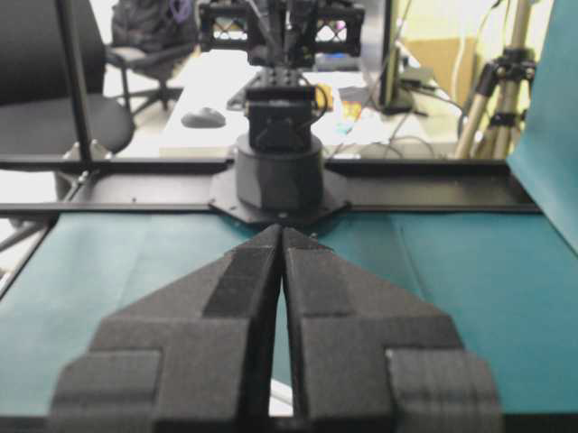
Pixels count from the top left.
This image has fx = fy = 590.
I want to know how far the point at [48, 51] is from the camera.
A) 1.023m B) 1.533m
B
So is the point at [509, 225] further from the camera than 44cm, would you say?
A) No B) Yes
B
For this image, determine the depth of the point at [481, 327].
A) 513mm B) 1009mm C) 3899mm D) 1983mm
A
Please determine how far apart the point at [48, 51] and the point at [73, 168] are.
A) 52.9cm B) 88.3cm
B
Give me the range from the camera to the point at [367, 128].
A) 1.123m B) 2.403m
A
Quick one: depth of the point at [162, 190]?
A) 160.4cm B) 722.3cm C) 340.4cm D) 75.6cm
D
